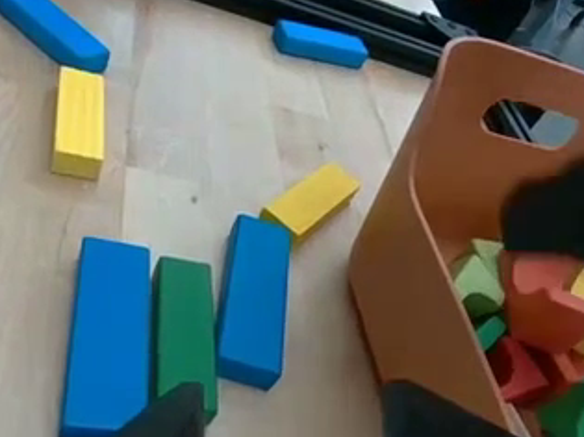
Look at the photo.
Not the length, the width: how wide is the long yellow block at (78, 137) in mm? Roughly is fine. Just the number.
24
Ignore everything else; how wide is the long blue block at (253, 310) in mm? Roughly is fine. Just the number.
31
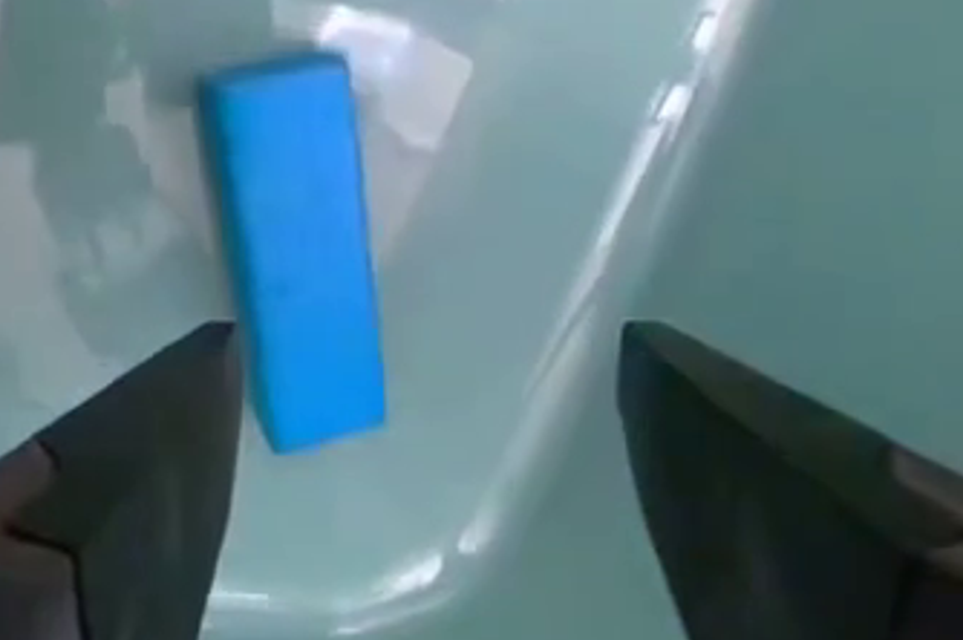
Not the length, the width: how wide is the blue block in mm? Roughly is fine. Just the number.
25
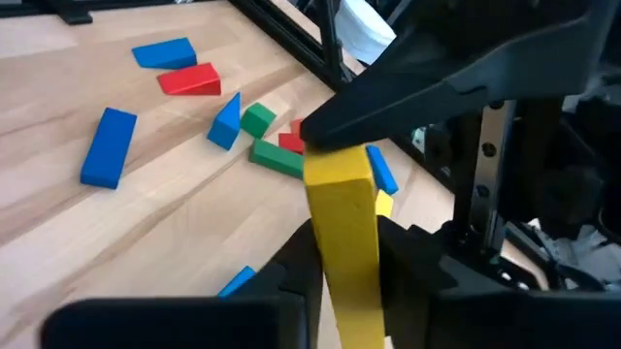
Not the length, the width: how wide is the green block at (259, 116) in mm? Roughly is fine. Just the number.
30
